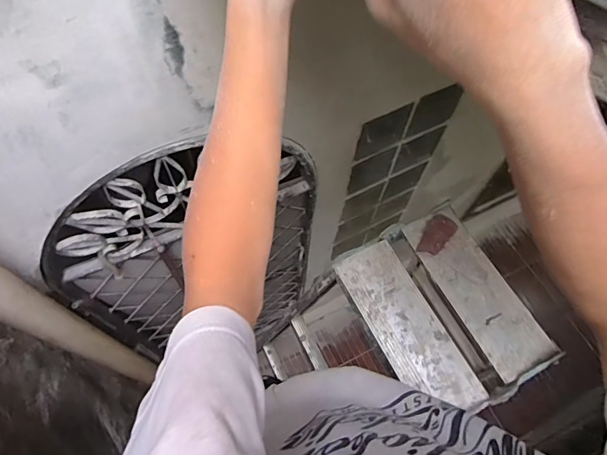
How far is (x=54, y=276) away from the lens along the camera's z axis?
3.368ft

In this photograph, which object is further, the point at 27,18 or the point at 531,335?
the point at 531,335

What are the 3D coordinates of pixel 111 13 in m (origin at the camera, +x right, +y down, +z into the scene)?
(-0.262, -0.292, 0.558)

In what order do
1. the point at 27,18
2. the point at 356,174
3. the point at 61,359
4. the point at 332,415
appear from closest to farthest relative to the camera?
the point at 332,415 < the point at 27,18 < the point at 61,359 < the point at 356,174

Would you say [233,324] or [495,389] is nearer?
[233,324]

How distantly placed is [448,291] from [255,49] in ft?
1.674

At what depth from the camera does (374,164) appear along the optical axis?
1350 millimetres

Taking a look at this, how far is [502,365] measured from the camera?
62.0cm

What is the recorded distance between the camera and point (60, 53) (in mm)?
568

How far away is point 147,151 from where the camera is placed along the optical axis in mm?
806

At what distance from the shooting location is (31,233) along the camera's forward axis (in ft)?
2.663

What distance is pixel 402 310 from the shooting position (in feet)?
2.155

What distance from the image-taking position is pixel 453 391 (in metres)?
0.603

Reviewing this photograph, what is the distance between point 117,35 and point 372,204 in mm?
1208

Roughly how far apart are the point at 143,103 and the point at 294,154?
0.411m

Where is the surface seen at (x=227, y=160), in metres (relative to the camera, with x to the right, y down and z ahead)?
(-0.059, -0.052, 0.318)

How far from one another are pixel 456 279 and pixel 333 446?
0.420 metres

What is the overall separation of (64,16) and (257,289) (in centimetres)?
47.0

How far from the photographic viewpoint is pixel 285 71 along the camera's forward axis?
33.1 centimetres

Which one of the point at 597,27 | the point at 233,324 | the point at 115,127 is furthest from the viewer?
the point at 115,127

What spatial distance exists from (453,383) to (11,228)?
830mm

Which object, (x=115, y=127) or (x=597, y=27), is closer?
(x=597, y=27)

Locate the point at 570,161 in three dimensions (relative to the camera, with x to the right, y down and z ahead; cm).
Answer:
(14.1, -3.5, 21.6)
